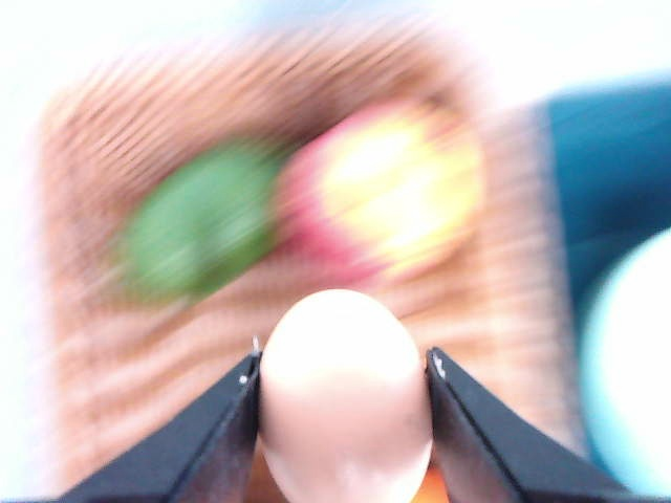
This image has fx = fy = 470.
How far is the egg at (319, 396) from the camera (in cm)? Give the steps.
True span ≈ 3.8 cm
Endpoints: (260, 396), (428, 396)
Apparent span = 428 - 260 = 168 px
Depth = focal length · true span / apparent span = 470 · 3.8 / 168 = 10.6 cm
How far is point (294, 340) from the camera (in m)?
0.109
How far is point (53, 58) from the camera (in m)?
0.266
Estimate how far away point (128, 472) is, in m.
0.074
